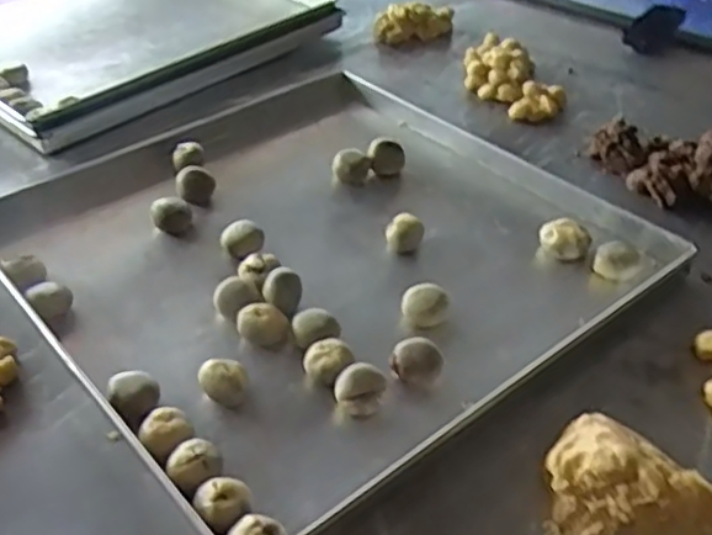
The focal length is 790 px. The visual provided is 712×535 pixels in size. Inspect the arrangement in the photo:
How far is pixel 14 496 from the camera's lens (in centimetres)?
53.9

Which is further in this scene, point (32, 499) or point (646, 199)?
point (646, 199)

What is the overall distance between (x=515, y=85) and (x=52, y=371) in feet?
2.158

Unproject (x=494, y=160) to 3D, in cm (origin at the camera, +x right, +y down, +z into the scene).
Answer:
(14.7, -11.3, 85.1)

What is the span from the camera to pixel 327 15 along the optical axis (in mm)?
1129

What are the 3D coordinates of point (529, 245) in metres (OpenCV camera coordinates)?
(0.170, -0.021, 0.788)

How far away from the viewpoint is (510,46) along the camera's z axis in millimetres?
1063

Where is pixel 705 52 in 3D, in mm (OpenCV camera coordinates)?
(458, -282, 1074)

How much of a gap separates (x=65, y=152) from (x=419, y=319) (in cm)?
48.8

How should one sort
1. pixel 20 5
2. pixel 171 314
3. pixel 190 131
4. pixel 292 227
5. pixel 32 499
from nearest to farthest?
1. pixel 32 499
2. pixel 171 314
3. pixel 292 227
4. pixel 190 131
5. pixel 20 5

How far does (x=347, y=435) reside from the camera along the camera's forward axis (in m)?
0.599

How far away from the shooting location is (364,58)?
1.152m

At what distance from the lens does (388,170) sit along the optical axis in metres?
0.861

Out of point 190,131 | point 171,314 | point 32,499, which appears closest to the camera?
point 32,499

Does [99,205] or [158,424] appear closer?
[158,424]

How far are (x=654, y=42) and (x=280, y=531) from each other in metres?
0.872

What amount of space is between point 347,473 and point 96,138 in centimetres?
54.9

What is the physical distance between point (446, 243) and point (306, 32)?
464 mm

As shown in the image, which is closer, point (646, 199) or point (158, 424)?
point (158, 424)

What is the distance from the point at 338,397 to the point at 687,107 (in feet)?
2.207

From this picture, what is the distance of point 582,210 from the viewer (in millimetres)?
816

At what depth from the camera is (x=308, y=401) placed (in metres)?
0.612

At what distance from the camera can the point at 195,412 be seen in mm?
618
